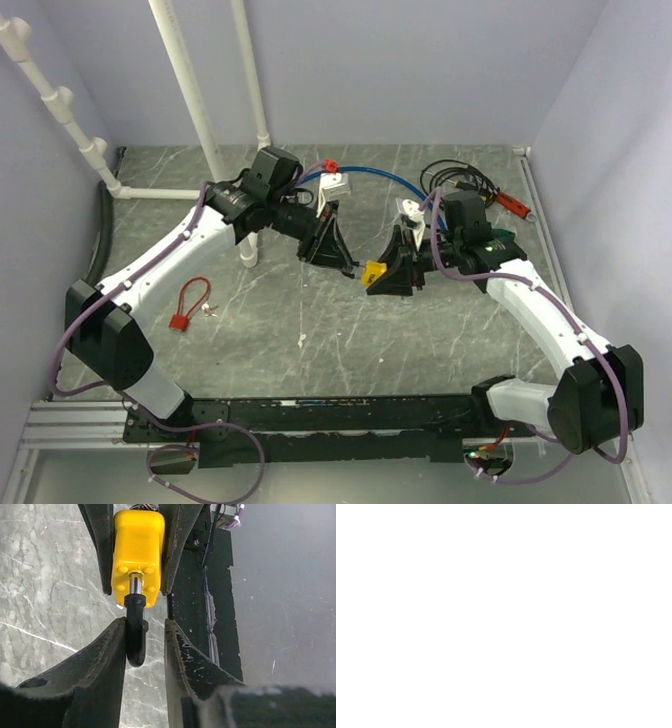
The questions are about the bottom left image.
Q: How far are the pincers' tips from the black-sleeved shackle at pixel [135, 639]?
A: 0.4 in.
